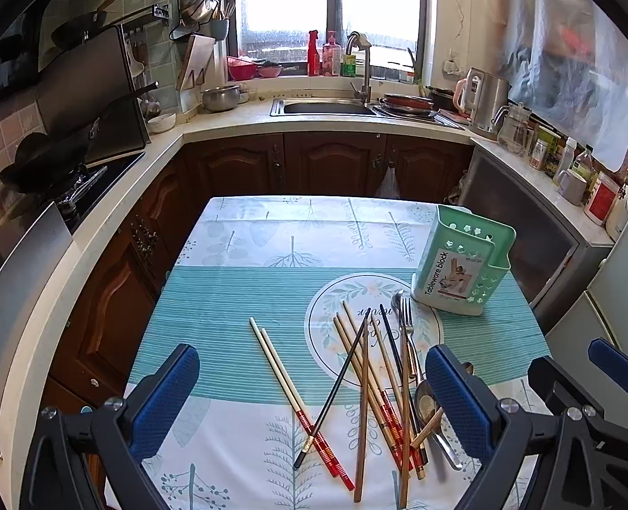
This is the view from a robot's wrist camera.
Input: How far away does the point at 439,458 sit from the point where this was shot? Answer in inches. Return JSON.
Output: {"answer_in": 8.4}
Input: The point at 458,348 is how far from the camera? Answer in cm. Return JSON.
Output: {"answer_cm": 32.0}
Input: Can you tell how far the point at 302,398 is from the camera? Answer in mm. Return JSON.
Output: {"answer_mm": 276}
